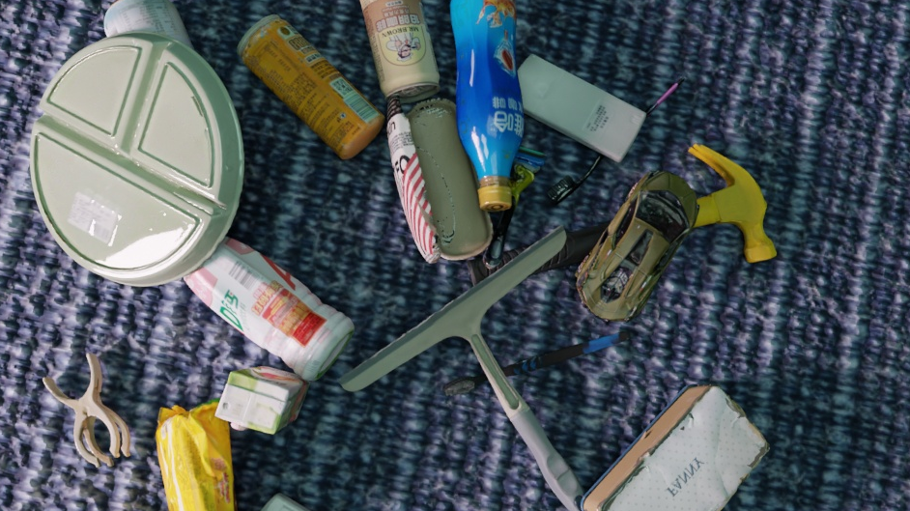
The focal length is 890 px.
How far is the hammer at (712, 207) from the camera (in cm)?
86.2
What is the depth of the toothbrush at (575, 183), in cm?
88.7
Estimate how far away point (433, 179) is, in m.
0.796
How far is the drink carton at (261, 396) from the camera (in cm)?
76.7
